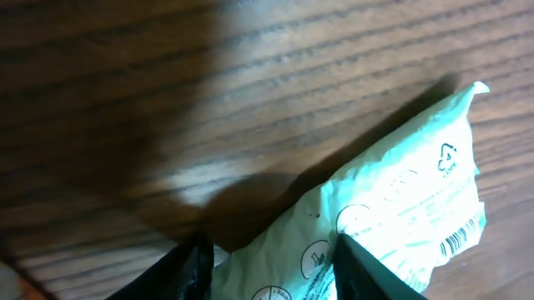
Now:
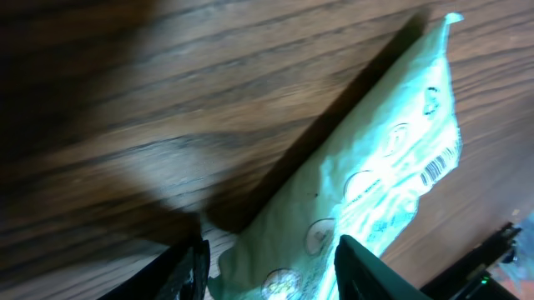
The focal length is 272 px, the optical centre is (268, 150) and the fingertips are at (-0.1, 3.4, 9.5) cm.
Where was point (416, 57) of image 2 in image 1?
[438, 113]
